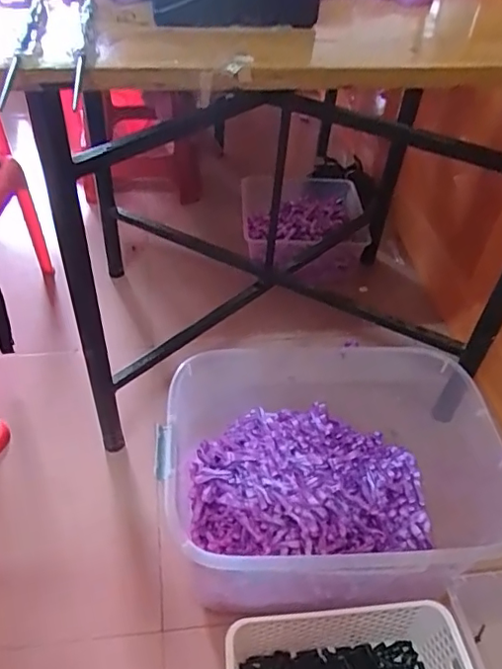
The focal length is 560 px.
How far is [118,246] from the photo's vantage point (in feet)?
4.434

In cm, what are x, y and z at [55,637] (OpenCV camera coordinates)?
(-29.0, 45.1, 79.9)

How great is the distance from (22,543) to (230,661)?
0.445m

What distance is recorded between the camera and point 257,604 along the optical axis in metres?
0.791

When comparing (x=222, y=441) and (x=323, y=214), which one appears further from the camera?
(x=323, y=214)

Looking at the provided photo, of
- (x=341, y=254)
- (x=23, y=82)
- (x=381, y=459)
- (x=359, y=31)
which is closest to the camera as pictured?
(x=23, y=82)

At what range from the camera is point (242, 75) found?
464 millimetres

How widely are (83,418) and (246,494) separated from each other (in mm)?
415

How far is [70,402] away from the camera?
3.680 feet

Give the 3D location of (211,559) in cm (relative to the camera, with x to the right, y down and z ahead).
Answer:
(-4.7, 26.8, 65.0)

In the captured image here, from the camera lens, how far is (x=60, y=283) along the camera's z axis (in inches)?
54.59

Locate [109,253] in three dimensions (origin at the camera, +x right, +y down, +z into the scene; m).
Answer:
(-0.352, -0.198, 1.381)

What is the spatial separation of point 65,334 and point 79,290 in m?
0.703

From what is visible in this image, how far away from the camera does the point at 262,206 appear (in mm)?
1542

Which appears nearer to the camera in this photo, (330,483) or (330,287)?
(330,483)

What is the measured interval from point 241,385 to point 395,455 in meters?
0.345

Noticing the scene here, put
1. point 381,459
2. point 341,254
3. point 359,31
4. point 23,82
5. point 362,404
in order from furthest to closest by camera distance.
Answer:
1. point 341,254
2. point 362,404
3. point 381,459
4. point 359,31
5. point 23,82

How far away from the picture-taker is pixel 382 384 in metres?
1.166

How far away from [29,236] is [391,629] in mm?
1065

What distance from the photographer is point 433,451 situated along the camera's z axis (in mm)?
1011

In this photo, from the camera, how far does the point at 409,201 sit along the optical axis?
1.415m

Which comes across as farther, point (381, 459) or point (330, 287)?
point (330, 287)

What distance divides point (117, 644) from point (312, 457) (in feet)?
1.339
